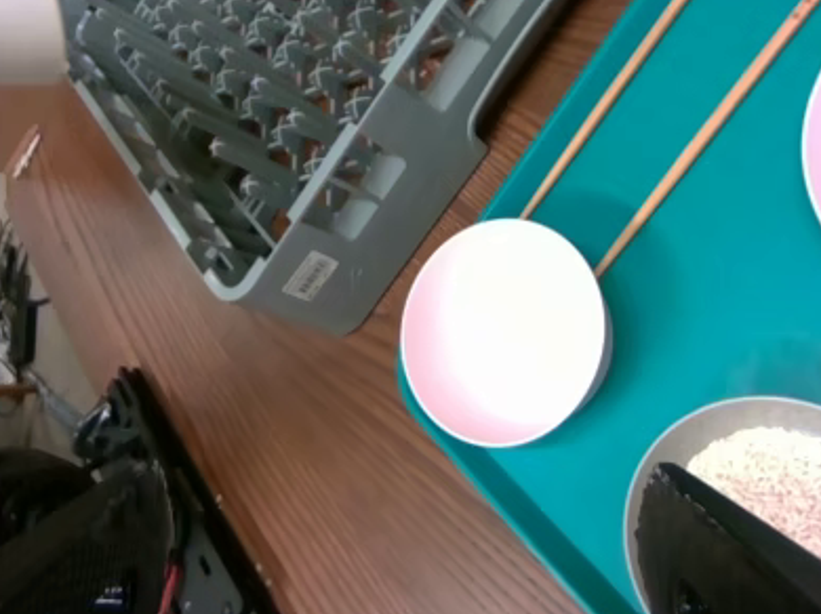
Measured across, the smaller pink dish at column 506, row 324 comes to 4.7 inches.
The smaller pink dish at column 506, row 324 appears at a camera distance of 15.4 inches.
